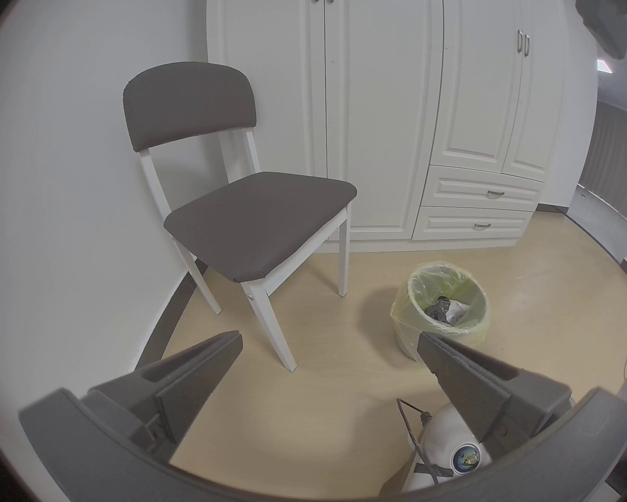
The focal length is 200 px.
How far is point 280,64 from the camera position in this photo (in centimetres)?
45.9

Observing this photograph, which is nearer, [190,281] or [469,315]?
[469,315]

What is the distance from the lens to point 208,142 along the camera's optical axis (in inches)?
32.95

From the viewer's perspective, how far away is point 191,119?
1.289ft

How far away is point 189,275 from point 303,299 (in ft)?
1.667

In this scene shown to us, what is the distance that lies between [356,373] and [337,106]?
84.3 cm

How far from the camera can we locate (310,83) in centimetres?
49.9

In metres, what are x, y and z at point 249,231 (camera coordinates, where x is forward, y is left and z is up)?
(0.338, 0.113, 0.034)

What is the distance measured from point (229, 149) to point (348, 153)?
1.448ft

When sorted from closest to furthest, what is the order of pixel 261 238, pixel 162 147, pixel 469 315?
1. pixel 261 238
2. pixel 469 315
3. pixel 162 147

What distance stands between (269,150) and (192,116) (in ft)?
0.986

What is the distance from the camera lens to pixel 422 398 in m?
0.426

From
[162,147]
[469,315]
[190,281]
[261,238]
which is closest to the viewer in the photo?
[261,238]

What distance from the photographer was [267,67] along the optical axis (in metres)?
0.466

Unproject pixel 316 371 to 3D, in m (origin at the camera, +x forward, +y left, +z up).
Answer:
(0.534, -0.004, -0.362)

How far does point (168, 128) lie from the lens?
35.7 cm

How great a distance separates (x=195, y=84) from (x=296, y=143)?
0.371 meters

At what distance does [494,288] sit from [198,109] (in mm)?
1288

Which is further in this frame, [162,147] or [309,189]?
[162,147]

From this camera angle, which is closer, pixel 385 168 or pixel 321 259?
pixel 385 168

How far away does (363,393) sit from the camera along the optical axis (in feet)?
1.545

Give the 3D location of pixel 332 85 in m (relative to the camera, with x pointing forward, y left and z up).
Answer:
(0.497, -0.051, 0.528)

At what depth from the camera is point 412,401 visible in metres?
0.426
